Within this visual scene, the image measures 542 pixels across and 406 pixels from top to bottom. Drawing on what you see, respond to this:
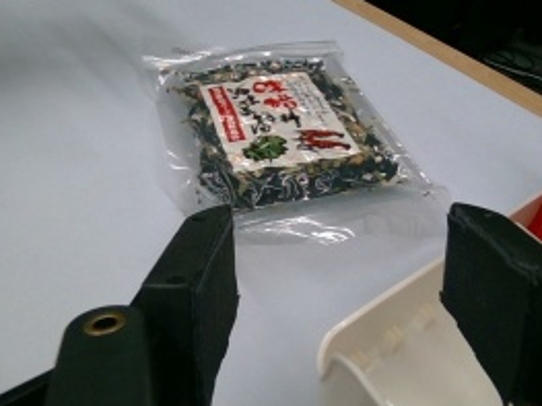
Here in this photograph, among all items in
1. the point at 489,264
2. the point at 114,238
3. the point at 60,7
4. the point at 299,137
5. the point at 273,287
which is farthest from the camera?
the point at 60,7

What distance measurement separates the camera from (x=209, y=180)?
306mm

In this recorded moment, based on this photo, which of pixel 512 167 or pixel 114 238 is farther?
pixel 512 167

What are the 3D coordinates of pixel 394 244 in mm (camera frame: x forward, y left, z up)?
(294, -83, -27)

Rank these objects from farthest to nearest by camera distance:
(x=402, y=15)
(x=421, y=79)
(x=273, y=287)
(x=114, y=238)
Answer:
(x=402, y=15)
(x=421, y=79)
(x=114, y=238)
(x=273, y=287)

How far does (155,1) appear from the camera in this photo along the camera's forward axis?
535 mm

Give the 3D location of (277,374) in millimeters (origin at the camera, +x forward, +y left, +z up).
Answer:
(233, -4, -89)

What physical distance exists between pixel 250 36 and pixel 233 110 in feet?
0.535

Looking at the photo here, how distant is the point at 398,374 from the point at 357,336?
4.2cm

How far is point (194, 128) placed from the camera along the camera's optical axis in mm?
348

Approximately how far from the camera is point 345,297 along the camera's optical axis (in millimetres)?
265

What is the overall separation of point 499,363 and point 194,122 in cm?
30.7

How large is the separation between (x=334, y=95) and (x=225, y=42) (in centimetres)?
15.1

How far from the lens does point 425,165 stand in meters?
0.349

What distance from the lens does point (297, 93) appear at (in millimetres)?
387

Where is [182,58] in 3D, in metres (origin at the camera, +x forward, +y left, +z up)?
(0.434, 0.083, 0.137)

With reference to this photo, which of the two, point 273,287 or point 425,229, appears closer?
point 273,287

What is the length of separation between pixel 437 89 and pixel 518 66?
1.699 metres

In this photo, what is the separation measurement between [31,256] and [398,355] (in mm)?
224

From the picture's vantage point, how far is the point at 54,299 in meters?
0.261

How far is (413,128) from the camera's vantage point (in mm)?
382

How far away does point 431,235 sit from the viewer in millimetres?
300

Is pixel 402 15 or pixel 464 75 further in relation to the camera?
pixel 402 15
